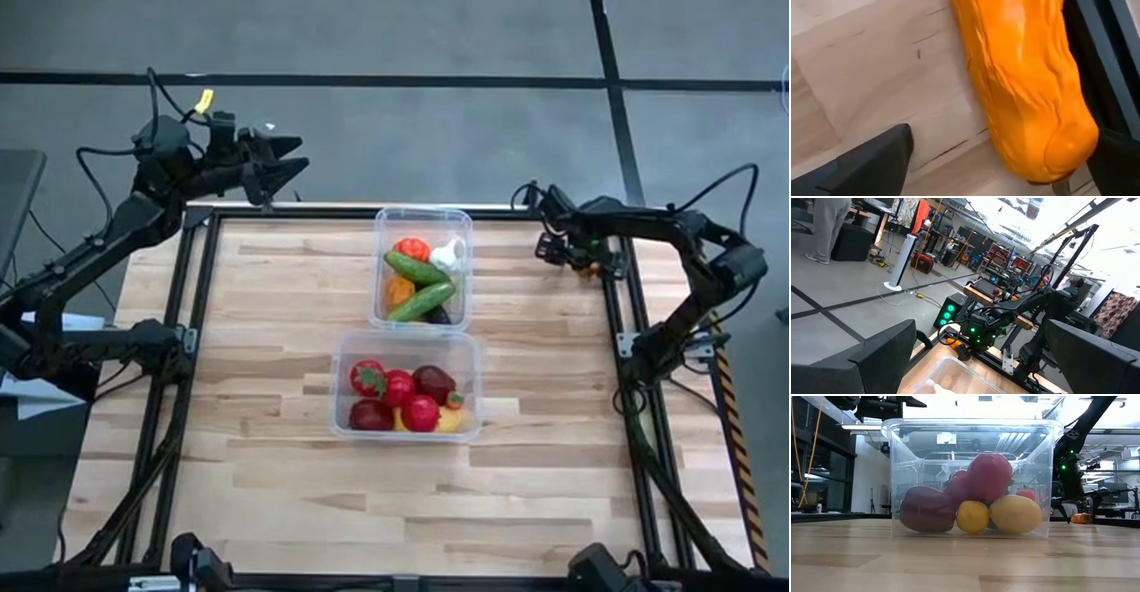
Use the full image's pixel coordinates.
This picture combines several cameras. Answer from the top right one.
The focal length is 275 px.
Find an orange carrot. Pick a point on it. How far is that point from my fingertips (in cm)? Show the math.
Where the fingertips would meet: at (1001, 136), depth ~ 10.9 cm
Orange carrot: at (1024, 64), depth ~ 9.0 cm
Forward = object depth - fingertip depth = 9.0 - 10.9 = -1.9 cm
Right of the fingertips ~ 0.6 cm
Down from the fingertips ~ -2.7 cm
Total distance = sqrt(forward**2 + right**2 + down**2) = sqrt((-1.9)**2 + 0.6**2 + (-2.7)**2) = 3.4 cm
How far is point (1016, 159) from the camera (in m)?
0.097
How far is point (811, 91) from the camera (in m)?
0.106
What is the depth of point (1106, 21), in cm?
11.1
